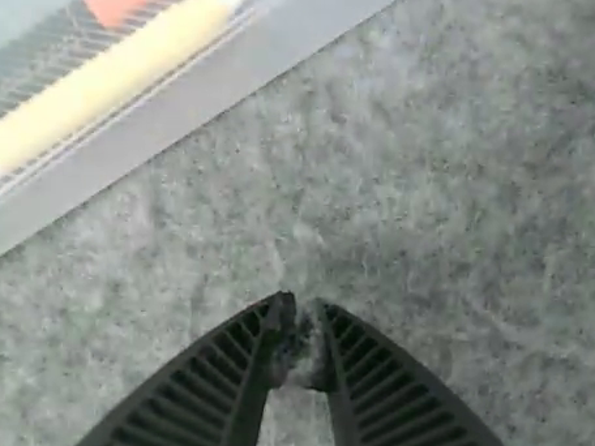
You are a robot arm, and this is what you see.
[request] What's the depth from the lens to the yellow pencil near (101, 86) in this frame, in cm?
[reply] Approximately 14.8 centimeters
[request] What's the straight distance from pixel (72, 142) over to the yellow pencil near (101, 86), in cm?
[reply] Approximately 1.5 centimeters
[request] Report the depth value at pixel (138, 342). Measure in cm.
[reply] Approximately 14.1 centimeters
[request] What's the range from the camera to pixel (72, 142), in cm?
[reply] Approximately 14.8 centimeters
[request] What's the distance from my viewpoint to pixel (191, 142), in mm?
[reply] Approximately 144 millimeters
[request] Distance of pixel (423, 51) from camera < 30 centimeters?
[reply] Yep
